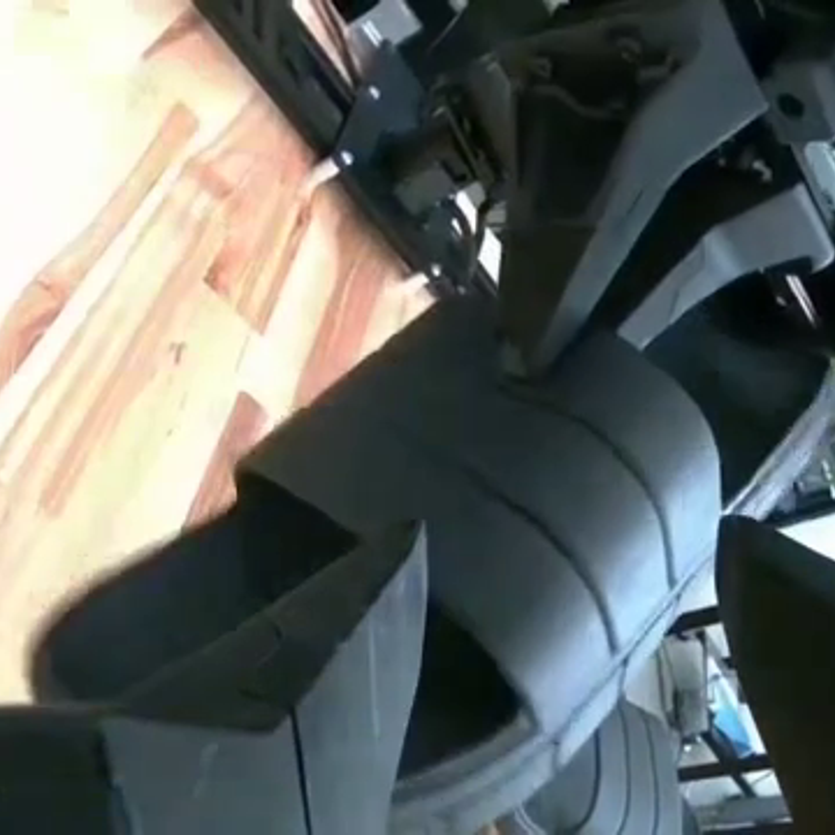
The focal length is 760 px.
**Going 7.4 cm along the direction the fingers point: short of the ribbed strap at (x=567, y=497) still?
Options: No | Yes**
No

